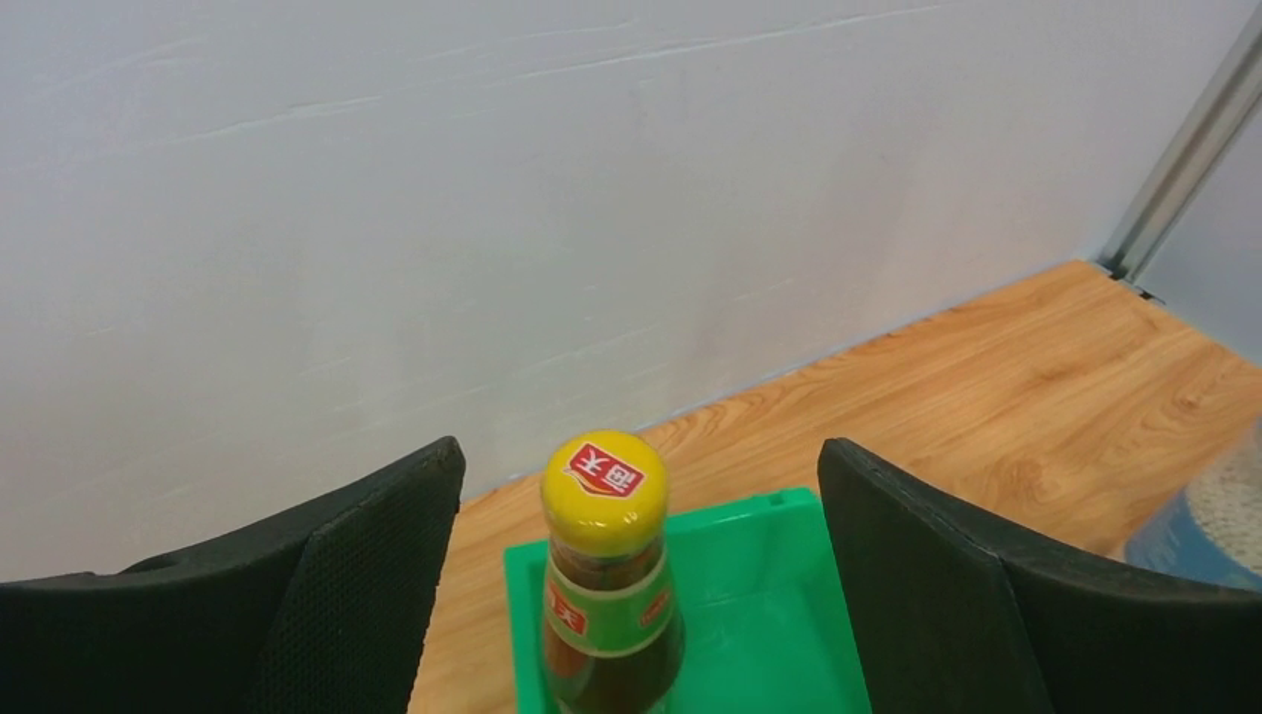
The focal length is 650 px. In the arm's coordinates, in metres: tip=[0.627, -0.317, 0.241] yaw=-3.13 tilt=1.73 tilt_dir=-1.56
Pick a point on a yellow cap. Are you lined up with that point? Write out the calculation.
Yellow cap: pixel (601, 487)
Where the gripper would land, going straight down: (640, 490)
Error right in the picture ≈ -0.009 m
Error up in the picture ≈ 0.000 m
Picture right, in the arm's axes = (cos(yaw), sin(yaw)) = (cos(-3.13), sin(-3.13)) = (-1.000, -0.012)
Picture up, in the arm's axes = (-sin(yaw), cos(yaw)) = (0.012, -1.000)
Move = error right * picture right + error up * picture up = -0.009 * (-1.000, -0.012) + 0.000 * (0.012, -1.000) = (0.009, 0.000) m
Goal = tip + move = (0.627, -0.317) + (0.009, 0.000) = (0.636, -0.317) m
Distance to move = sqrt(0.009^2 + 0.000^2) = 0.009 m
Lined up (within 0.02 m)? 0.009 < 0.02, so yes
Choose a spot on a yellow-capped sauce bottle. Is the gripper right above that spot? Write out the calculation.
Yellow-capped sauce bottle: pixel (610, 613)
Where the gripper would land, going straight down: (640, 490)
Error right in the picture ≈ -0.008 m
Error up in the picture ≈ -0.011 m
Picture right, in the arm's axes = (cos(yaw), sin(yaw)) = (cos(-3.13), sin(-3.13)) = (-1.000, -0.012)
Picture up, in the arm's axes = (-sin(yaw), cos(yaw)) = (0.012, -1.000)
Move = error right * picture right + error up * picture up = -0.008 * (-1.000, -0.012) + (-0.011) * (0.012, -1.000) = (0.008, 0.011) m
Goal = tip + move = (0.627, -0.317) + (0.008, 0.011) = (0.635, -0.306) m
Distance to move = sqrt(0.008^2 + 0.011^2) = 0.014 m
Lined up (within 0.02 m)? 0.014 < 0.02, so yes
